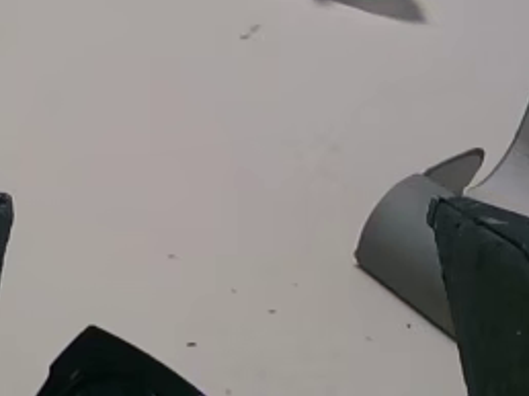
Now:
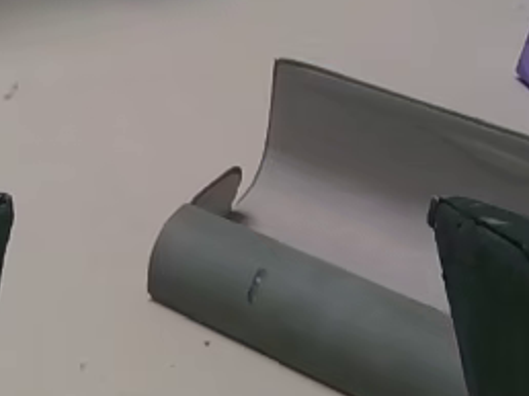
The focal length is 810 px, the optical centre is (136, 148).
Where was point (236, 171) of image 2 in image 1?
[479, 153]
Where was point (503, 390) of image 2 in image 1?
on the gripper
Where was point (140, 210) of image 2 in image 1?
[361, 175]
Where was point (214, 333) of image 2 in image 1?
[417, 315]
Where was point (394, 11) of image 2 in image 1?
out of view
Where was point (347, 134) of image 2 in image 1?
out of view
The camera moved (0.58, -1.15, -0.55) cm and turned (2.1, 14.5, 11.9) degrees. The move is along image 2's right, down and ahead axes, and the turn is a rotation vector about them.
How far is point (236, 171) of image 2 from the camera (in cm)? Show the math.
Same point in image 1: (479, 153)
Lens distortion: small
Corrected for the turn = (479, 153) rotated by (-2.1, -14.5, -11.9) degrees = (255, 136)
Disparity in y = 136 - 171 = -35 px
Pixels from centre = 136 - 148 = -12 px
Depth = (focal length * move down - pixels from centre * move ahead) / disparity = (810 * (-1.15) - (-12) * (-0.55)) / (-35) = (-931.5 - 6.6) / (-35) = -938.1 / (-35) = 26.8 cm
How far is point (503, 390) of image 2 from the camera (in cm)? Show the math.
Same point in image 1: it moves with the camera, so can't triangulate
Estimated depth ~ 9.9 cm
